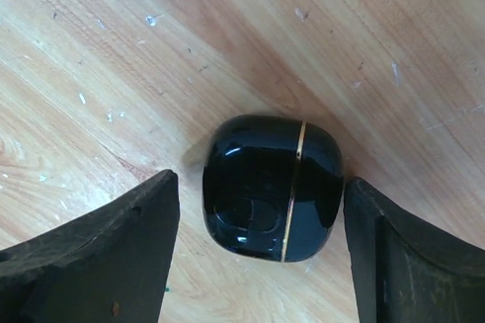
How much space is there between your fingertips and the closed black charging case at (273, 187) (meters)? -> 0.021
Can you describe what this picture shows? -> A shiny black rounded object with a thin gold line sits on a scuffed wooden surface between two dark gripper fingers.
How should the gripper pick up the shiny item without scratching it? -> Close the fingers gently on opposite sides and lift it slowly, since its smooth surface may slip.
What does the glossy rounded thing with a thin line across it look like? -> A small closed case
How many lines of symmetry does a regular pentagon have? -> A regular pentagon has five lines of symmetry.
